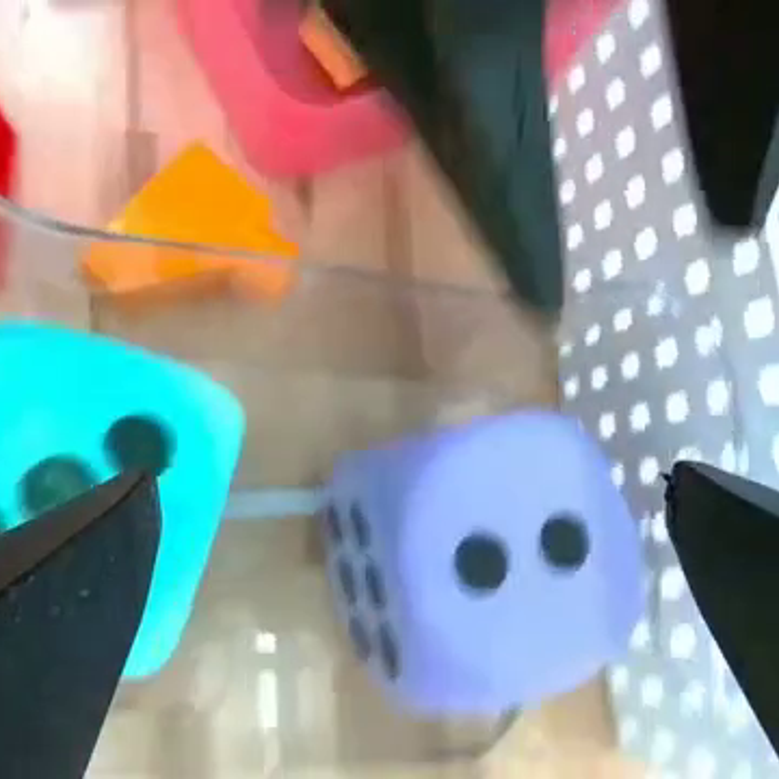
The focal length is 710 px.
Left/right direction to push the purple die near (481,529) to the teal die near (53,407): left.
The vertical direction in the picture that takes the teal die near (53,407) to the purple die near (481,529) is down.
